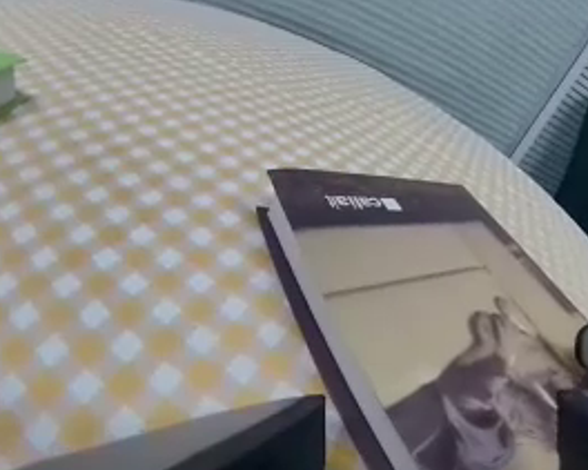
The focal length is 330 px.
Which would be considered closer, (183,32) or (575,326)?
(575,326)

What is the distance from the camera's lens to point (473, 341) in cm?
12.8

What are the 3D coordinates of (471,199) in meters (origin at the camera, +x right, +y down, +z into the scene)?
(0.132, -0.028, 0.230)

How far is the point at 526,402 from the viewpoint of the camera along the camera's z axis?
4.18 inches

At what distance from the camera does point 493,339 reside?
0.130 metres

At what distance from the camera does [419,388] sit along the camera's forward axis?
10.9 cm

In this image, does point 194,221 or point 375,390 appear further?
point 194,221

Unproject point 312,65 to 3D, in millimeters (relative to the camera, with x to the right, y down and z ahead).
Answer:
(16, -257, 496)

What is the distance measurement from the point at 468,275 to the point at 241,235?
0.124 metres

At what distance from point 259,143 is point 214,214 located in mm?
94

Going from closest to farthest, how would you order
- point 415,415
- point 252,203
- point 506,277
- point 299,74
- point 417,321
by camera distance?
point 415,415, point 417,321, point 506,277, point 252,203, point 299,74

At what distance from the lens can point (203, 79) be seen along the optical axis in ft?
1.098

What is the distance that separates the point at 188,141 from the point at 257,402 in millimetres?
182

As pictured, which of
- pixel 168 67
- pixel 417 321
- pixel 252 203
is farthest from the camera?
pixel 168 67

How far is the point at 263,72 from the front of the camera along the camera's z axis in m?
0.398

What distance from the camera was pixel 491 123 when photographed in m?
0.729

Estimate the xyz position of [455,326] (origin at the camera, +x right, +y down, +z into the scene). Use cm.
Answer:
(6.8, 4.2, 13.3)

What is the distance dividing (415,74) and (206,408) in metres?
0.798

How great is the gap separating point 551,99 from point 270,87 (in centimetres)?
72.6

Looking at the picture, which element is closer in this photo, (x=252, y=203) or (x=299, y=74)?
(x=252, y=203)

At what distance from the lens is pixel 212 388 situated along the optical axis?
0.411ft

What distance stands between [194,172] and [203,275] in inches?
3.20

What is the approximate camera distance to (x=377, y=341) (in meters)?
0.122
